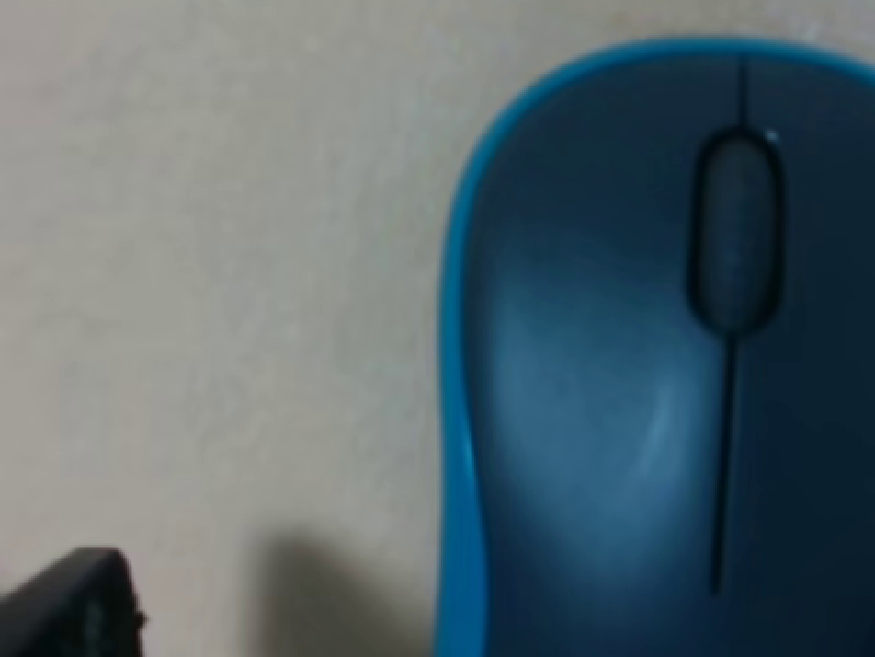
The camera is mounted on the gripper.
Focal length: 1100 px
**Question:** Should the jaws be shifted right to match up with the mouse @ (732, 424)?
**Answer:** yes

